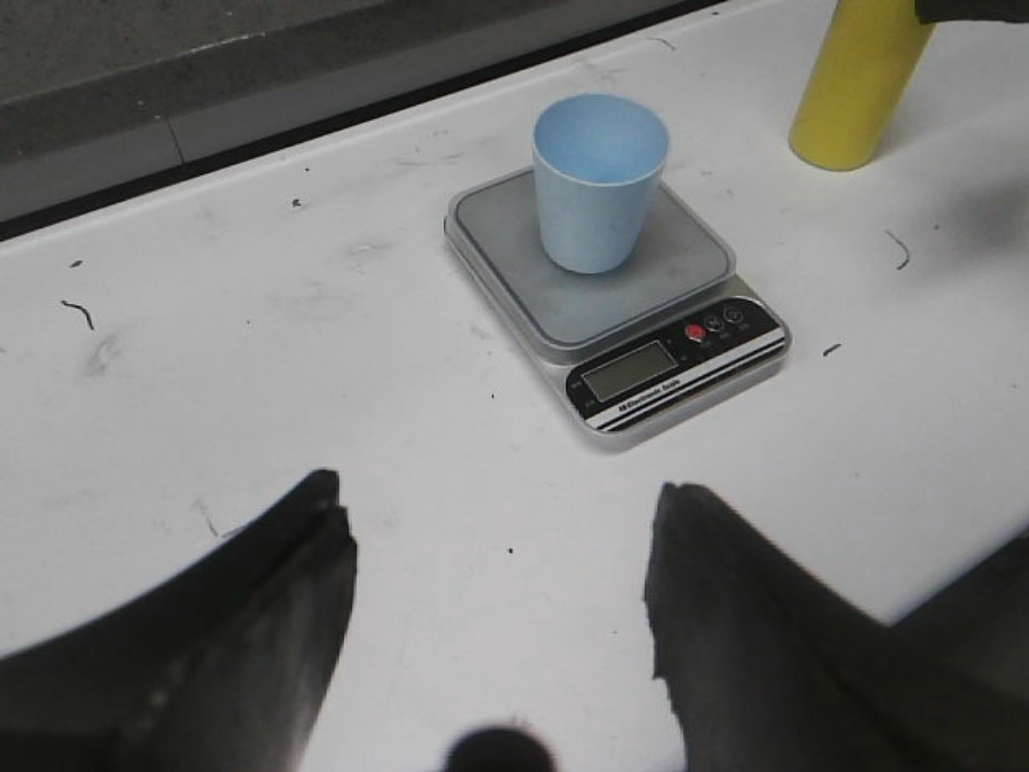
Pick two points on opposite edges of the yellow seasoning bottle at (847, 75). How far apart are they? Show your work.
Physical size ~ 5.9 cm
Edge pixels: (816, 64), (899, 96)
Size in the image = sqrt((899 - 816)**2 + (96 - 64)**2) = 89 px
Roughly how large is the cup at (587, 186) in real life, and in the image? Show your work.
Physical size ~ 9.9 cm
Edge pixels: (564, 265), (614, 95)
Size in the image = sqrt((614 - 564)**2 + (265 - 95)**2) = 177 px
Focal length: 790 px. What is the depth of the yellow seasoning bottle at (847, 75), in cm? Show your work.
Depth = focal length * physical size / size in the image = 790 * 5.9 / 89 = 52.4 cm
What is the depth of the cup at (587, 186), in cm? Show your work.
Depth = focal length * physical size / size in the image = 790 * 9.9 / 177 = 44.2 cm
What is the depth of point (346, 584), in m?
0.12
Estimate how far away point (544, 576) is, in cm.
40.3
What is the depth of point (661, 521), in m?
0.12
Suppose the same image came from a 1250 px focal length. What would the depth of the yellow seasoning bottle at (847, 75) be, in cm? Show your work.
Depth = focal length * physical size / size in the image = 1250 * 5.9 / 89 = 82.9 cm
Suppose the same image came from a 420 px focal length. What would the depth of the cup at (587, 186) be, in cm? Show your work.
Depth = focal length * physical size / size in the image = 420 * 9.9 / 177 = 23.5 cm
